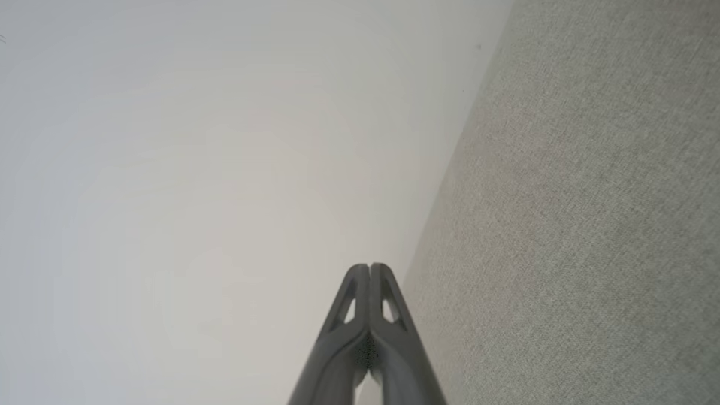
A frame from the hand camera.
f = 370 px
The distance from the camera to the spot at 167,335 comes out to 80.0 centimetres.
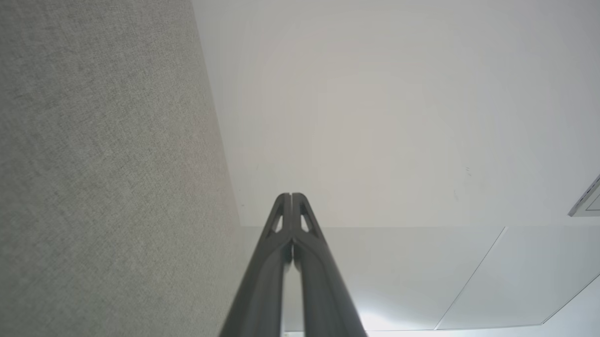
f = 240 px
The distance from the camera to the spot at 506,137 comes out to 61.2 centimetres.
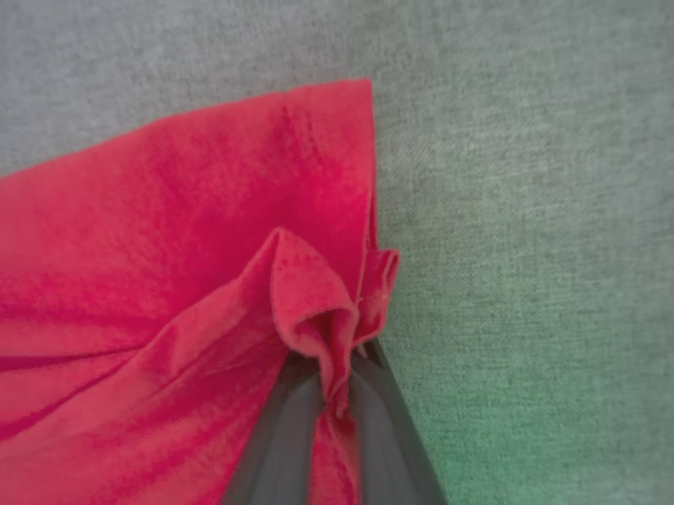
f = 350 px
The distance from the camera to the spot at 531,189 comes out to 8.3 centimetres.
